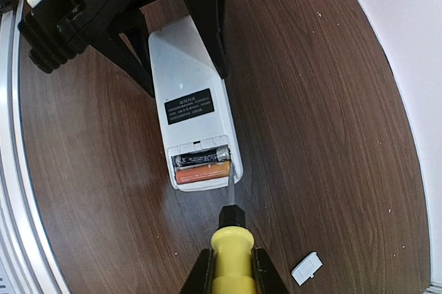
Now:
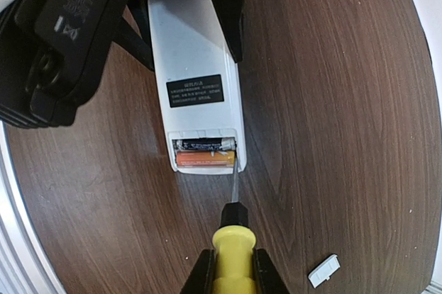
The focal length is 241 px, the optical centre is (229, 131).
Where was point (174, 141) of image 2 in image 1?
moved
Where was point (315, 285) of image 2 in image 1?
[300, 283]
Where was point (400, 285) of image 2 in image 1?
[395, 285]
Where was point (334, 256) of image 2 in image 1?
[314, 254]
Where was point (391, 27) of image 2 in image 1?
[347, 48]
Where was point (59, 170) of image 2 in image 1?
[70, 178]
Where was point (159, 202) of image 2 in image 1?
[151, 203]
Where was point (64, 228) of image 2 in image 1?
[71, 228]
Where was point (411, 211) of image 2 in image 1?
[390, 211]
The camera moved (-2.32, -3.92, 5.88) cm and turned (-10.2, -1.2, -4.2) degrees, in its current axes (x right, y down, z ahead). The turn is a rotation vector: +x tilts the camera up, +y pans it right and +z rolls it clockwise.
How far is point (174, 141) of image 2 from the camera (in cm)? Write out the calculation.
Match in image 1: it moved, so can't triangulate
Depth by eye ~ 16.2 cm
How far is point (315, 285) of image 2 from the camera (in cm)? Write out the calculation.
Match in image 1: (300, 283)
Lens distortion: too large to triangulate
Depth by eye ~ 27.8 cm
